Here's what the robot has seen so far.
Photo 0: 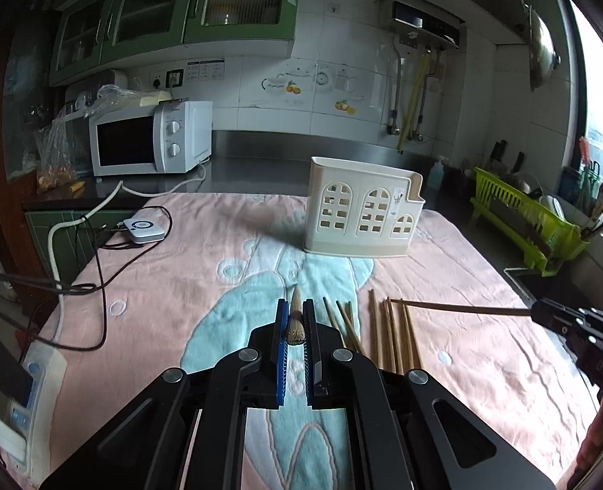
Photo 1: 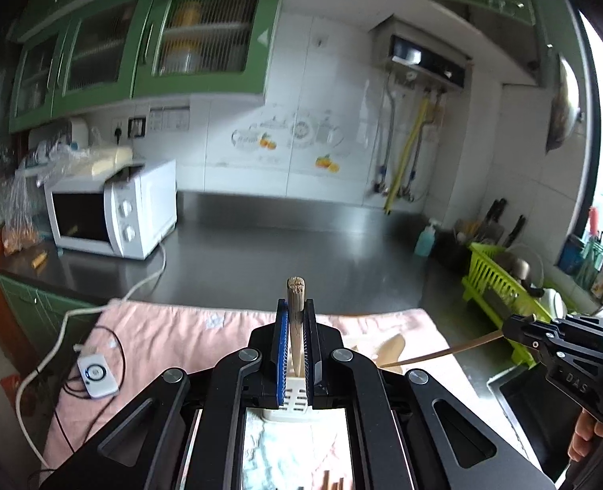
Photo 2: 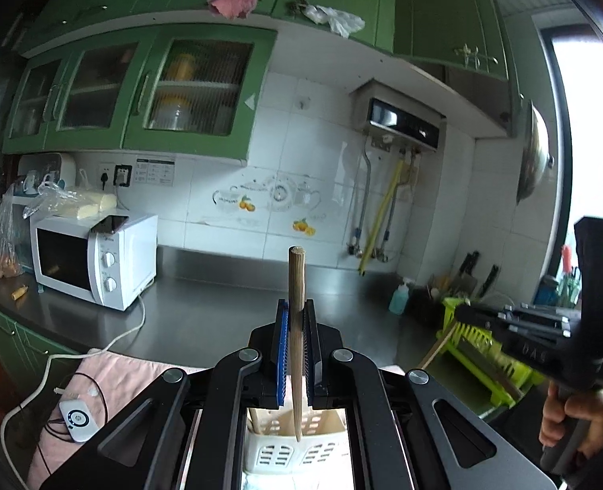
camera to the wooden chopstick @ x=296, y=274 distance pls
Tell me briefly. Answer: It's about 0.11 m away.
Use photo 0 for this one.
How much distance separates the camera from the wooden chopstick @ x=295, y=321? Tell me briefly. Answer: Estimated at 0.11 m.
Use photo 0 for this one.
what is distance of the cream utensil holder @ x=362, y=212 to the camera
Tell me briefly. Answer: The cream utensil holder @ x=362, y=212 sits about 0.36 m away.
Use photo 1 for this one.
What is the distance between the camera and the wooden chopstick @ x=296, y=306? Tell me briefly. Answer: The wooden chopstick @ x=296, y=306 sits about 0.12 m away.
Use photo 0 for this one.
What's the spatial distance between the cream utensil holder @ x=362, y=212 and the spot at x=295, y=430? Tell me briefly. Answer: Estimated: 0.30 m.
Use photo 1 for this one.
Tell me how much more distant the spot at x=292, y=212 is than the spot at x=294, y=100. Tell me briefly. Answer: by 0.18 m
